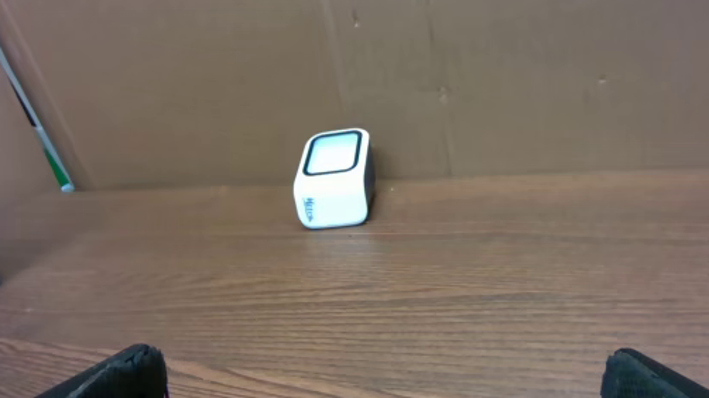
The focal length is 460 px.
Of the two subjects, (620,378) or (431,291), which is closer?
(620,378)

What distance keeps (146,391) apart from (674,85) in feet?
1.94

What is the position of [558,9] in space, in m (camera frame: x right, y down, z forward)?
(0.233, -0.216, 0.504)

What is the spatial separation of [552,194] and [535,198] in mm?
21

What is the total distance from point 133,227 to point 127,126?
23.2 centimetres

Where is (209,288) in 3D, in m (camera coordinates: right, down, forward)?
(-0.155, 0.097, 0.506)

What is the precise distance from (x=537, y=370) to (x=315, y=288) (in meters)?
0.23

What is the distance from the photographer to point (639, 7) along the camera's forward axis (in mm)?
473

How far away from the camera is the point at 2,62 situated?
2.981 ft

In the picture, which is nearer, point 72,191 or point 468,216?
point 468,216

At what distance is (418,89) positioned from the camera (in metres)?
0.61

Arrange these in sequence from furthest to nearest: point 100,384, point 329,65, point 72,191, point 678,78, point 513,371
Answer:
1. point 72,191
2. point 329,65
3. point 678,78
4. point 513,371
5. point 100,384

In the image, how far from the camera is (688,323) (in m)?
0.31

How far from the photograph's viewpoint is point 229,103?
742 mm

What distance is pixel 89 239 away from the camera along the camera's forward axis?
0.71m

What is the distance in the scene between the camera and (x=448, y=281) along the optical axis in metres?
0.42

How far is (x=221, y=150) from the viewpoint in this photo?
79.2cm

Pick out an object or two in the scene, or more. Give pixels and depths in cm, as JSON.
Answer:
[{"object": "cardboard wall", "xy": [576, 47], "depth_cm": 51.4}]
